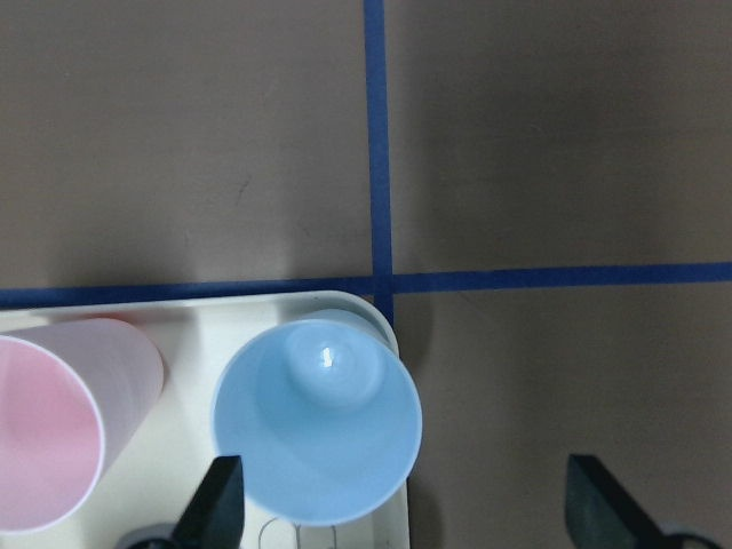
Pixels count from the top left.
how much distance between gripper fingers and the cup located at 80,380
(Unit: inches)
approximately 4.9in

